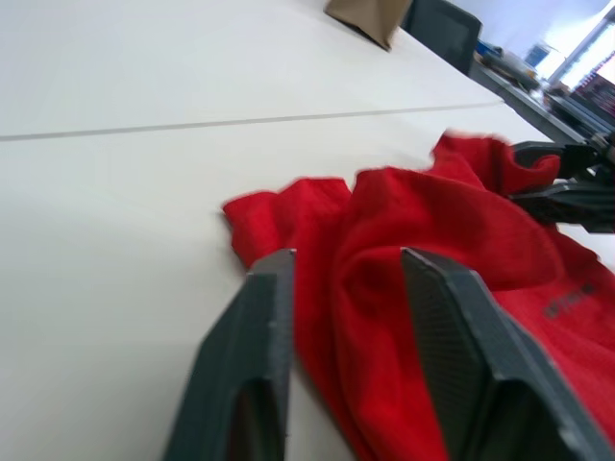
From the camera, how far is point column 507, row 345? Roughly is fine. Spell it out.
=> Six centimetres.
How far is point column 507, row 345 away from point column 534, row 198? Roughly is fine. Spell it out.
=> Twenty-two centimetres.
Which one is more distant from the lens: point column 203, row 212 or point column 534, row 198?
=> Point column 534, row 198.
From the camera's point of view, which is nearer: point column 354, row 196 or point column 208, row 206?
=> Point column 354, row 196.
